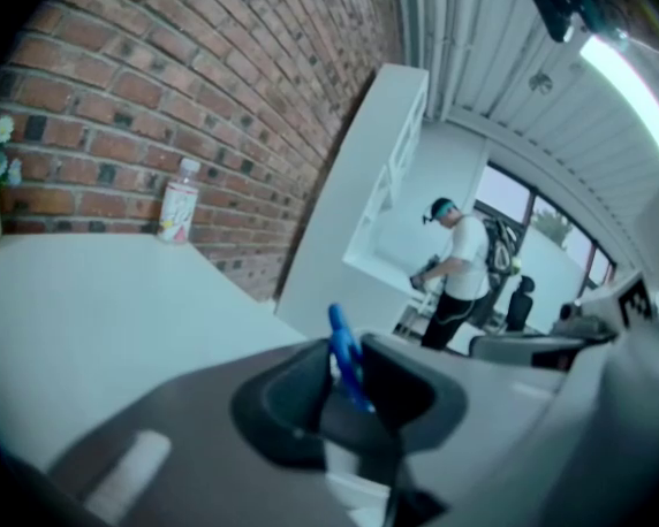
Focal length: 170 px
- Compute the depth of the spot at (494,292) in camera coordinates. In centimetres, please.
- approx. 174.7 centimetres
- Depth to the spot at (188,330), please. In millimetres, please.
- approx. 170 millimetres
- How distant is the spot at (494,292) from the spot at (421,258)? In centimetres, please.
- approx. 129.0 centimetres
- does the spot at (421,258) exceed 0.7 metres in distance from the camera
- yes
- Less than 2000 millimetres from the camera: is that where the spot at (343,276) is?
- yes
